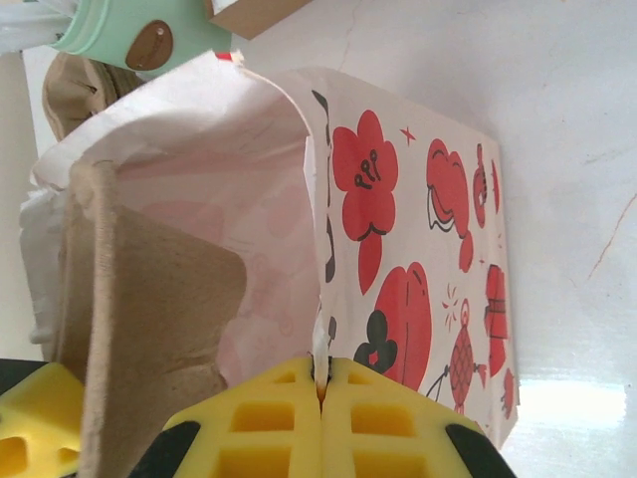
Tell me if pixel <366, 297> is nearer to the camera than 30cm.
Yes

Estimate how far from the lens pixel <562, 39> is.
27cm

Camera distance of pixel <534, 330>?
29cm

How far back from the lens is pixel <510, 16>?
28cm

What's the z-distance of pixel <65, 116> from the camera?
46cm

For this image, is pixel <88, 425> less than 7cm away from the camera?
No

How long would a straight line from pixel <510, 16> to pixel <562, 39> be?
4cm

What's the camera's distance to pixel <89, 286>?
15cm

